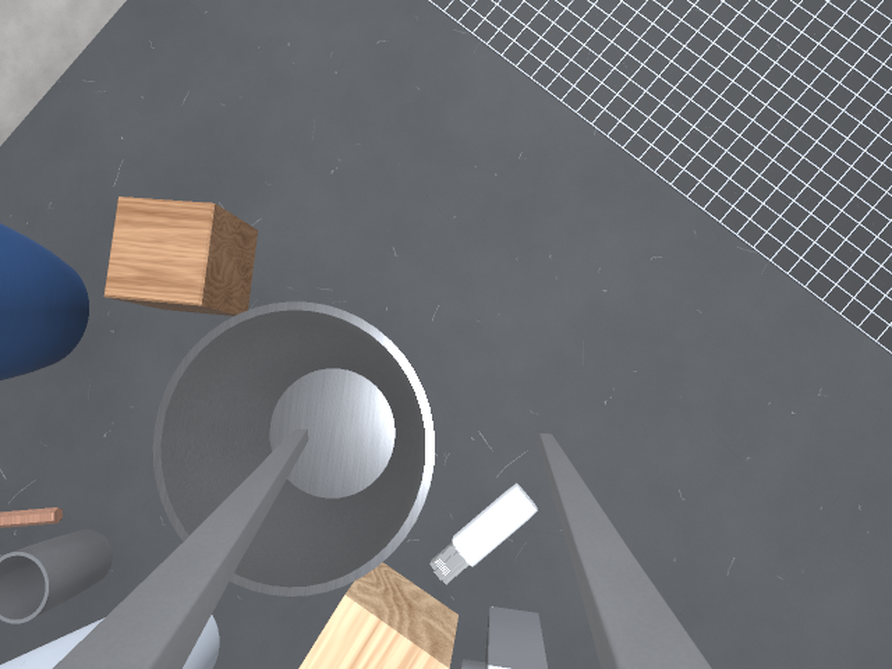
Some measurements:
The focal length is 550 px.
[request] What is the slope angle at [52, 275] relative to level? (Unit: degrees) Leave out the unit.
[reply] 80
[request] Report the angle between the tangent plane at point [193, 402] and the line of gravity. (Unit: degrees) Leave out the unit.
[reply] 18
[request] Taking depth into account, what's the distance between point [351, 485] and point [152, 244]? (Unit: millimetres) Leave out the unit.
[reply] 142
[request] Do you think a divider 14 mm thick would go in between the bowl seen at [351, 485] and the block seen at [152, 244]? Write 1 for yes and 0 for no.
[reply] 1
